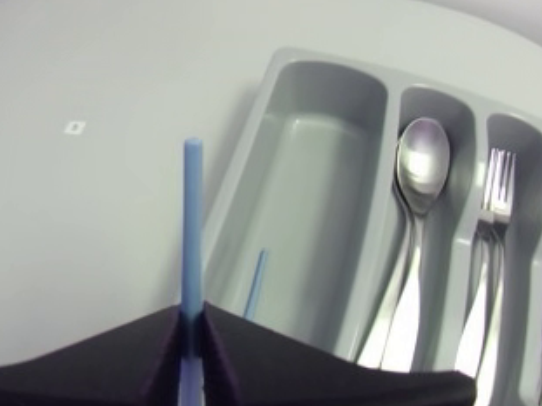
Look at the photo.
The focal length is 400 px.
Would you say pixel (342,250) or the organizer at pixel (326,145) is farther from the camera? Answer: the organizer at pixel (326,145)
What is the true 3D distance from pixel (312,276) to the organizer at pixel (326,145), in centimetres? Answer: 10 cm
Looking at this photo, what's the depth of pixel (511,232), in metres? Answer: 0.26 m
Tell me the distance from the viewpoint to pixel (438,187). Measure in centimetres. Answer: 27 cm
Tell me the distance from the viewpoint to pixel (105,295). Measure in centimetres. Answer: 24 cm
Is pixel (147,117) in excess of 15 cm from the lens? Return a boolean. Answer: true
